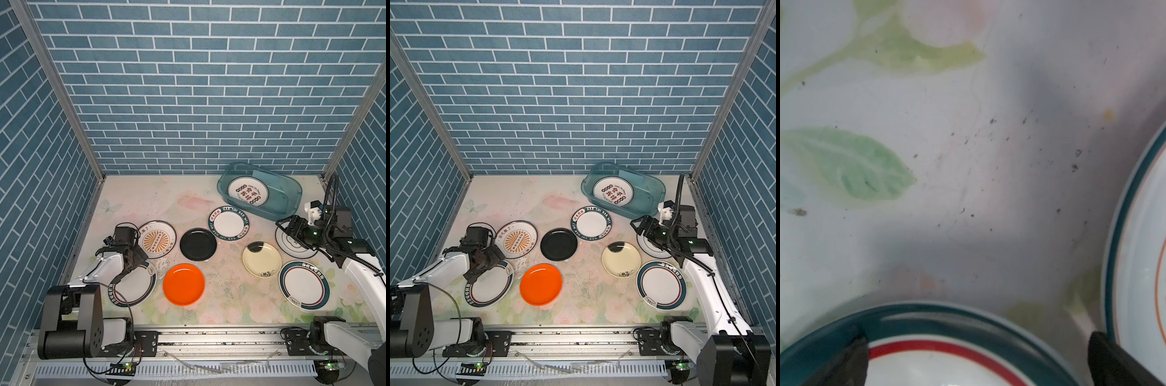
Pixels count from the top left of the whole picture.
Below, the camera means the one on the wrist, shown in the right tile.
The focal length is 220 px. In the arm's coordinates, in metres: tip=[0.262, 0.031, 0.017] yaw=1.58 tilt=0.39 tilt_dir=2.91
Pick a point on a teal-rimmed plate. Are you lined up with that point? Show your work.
Teal-rimmed plate: at (942, 374)
Spot straight below the gripper: (973, 335)
Offset right in the picture ≈ -0.014 m
Offset up in the picture ≈ -0.019 m
Picture right, in the arm's axes = (cos(yaw), sin(yaw)) = (cos(1.58), sin(1.58)) = (-0.009, 1.000)
Picture up, in the arm's axes = (-sin(yaw), cos(yaw)) = (-1.000, -0.009)
Move = offset right × picture right + offset up × picture up = -0.014 × (-0.009, 1.000) + (-0.019) × (-1.000, -0.009) = (0.019, -0.014) m
New position = tip + move = (0.262, 0.031) + (0.019, -0.014) = (0.281, 0.017) m
Length of the move = √(0.019² + (-0.014)²) = 0.024 m
Lined up (within 0.02 m)? 0.024 ≥ 0.02, so no
